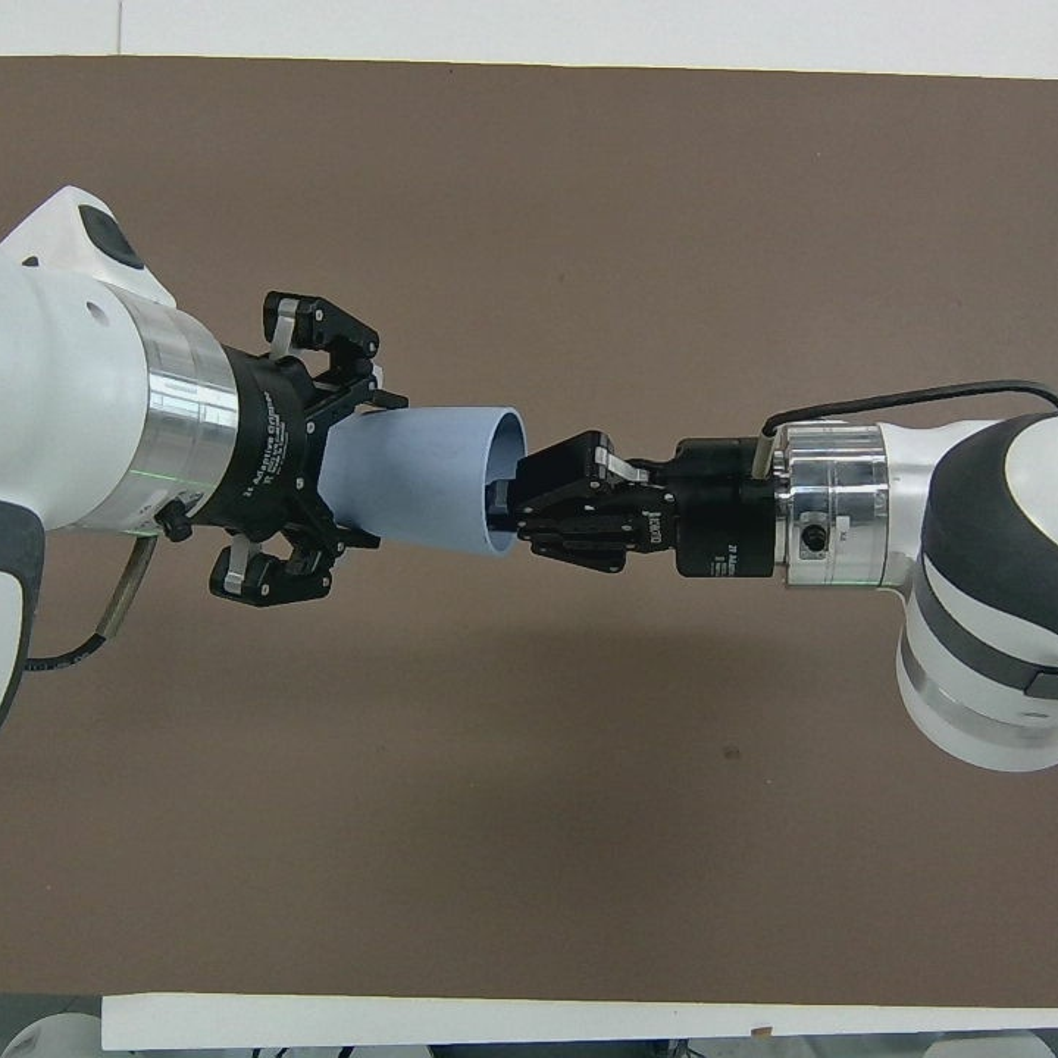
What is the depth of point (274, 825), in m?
0.835
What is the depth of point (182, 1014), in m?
0.816
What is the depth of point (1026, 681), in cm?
40.1
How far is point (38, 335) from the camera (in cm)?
28.2
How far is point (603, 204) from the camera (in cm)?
88.0
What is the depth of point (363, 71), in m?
0.881
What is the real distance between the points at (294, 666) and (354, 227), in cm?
38.5
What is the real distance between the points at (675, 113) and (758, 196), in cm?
10.4
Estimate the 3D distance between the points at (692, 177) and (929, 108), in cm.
21.9
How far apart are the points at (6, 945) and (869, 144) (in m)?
0.992
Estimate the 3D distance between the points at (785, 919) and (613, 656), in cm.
25.5
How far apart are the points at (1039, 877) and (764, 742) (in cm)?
25.2
